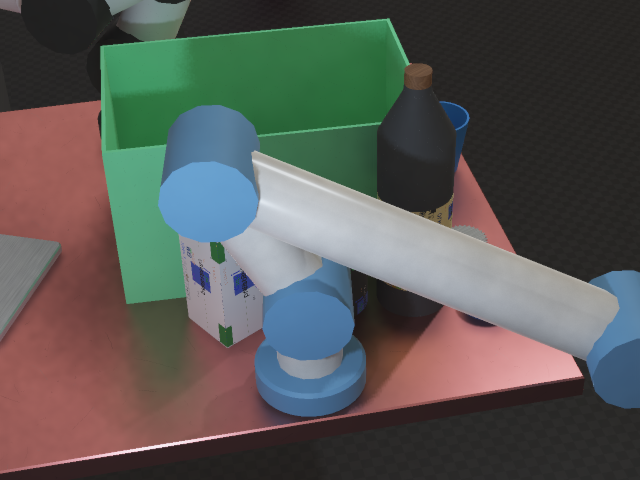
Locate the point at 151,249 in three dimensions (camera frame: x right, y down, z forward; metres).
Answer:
(-0.201, 0.011, 1.403)

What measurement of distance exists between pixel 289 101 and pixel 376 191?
10.46 inches

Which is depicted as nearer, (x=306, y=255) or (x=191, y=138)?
(x=191, y=138)

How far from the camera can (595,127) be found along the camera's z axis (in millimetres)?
2992

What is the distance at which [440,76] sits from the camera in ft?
10.573

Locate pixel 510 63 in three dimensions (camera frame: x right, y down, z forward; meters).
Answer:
(0.529, -0.491, 3.271)

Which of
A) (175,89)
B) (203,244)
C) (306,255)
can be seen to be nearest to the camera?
(306,255)

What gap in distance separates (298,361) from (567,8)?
252.7 cm

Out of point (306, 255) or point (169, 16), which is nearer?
point (306, 255)

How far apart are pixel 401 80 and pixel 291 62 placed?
16.2 centimetres

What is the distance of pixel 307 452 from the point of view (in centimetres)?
213.5

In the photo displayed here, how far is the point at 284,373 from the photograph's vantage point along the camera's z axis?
1.291m

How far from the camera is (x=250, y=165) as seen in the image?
3.696 feet

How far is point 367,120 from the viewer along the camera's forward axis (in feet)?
5.396

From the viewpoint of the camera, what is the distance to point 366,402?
1.301m

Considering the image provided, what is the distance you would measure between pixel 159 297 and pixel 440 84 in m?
1.882

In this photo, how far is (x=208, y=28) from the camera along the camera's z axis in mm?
3489

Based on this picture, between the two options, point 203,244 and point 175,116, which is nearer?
point 203,244

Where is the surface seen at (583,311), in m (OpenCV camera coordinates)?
(0.257, 0.070, 1.147)

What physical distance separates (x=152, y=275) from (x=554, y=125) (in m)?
1.802

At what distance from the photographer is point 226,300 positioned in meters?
1.337

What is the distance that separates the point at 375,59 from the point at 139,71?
316 mm

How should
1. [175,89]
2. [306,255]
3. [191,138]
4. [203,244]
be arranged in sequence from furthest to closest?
[175,89], [203,244], [306,255], [191,138]
